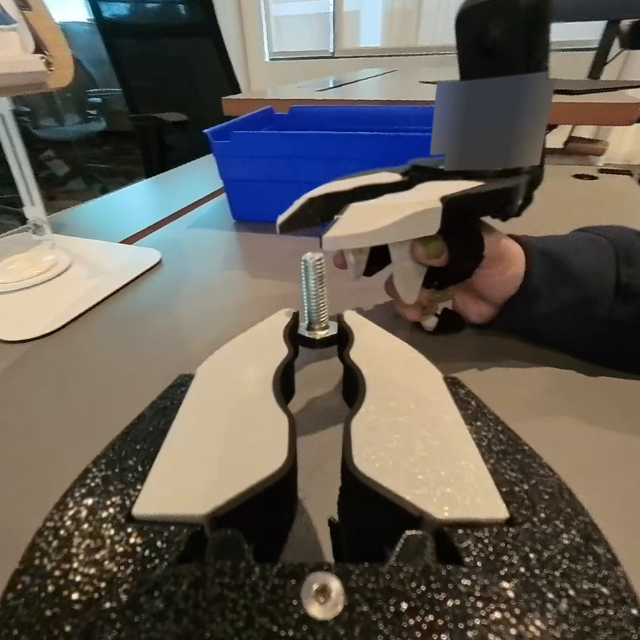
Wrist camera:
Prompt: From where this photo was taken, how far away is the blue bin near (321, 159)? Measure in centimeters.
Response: 39.9 cm

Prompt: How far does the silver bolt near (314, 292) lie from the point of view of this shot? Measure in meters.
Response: 0.116 m

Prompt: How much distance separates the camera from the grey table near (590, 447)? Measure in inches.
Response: 7.6 in

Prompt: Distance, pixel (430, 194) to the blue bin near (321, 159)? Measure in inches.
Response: 10.0 in

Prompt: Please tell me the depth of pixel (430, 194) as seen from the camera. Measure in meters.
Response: 0.177 m

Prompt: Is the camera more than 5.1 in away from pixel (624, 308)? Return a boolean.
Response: True

